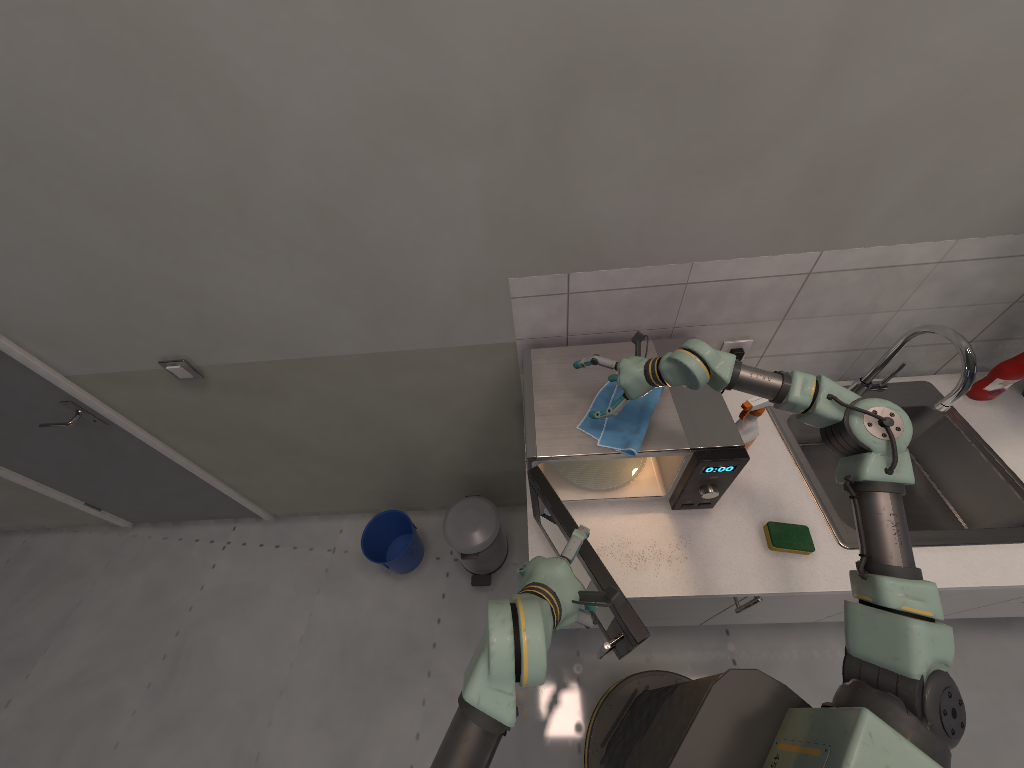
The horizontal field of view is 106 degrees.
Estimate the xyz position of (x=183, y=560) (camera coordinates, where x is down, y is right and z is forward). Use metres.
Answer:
(0.931, -1.733, 2.045)

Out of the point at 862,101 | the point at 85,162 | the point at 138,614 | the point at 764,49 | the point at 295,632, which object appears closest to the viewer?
the point at 764,49

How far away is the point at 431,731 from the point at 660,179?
2013mm

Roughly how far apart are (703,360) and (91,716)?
2750mm

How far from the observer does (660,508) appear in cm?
107.7

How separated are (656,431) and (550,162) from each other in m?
0.62

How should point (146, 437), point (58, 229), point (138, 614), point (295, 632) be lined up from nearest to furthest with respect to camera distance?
point (58, 229) → point (146, 437) → point (295, 632) → point (138, 614)

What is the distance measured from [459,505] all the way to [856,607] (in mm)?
1365

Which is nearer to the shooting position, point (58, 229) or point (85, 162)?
point (85, 162)

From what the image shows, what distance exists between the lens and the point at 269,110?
0.70 meters

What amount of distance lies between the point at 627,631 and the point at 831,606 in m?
1.07

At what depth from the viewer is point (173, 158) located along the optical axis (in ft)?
2.48

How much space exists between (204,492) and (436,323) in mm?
1688

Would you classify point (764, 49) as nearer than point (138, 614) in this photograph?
Yes

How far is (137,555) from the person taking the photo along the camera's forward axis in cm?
208.6

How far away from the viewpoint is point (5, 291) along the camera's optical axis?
0.99 metres

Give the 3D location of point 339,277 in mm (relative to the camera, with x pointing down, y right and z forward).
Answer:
(-265, -430, 965)

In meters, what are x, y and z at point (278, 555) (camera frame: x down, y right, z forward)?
(0.891, -1.213, 2.014)

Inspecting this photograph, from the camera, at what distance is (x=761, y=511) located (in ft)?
3.43

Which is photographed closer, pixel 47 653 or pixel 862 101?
pixel 862 101

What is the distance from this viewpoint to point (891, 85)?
67.7 centimetres

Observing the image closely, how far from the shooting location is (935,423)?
47.39 inches

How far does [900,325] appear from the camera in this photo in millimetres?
1103
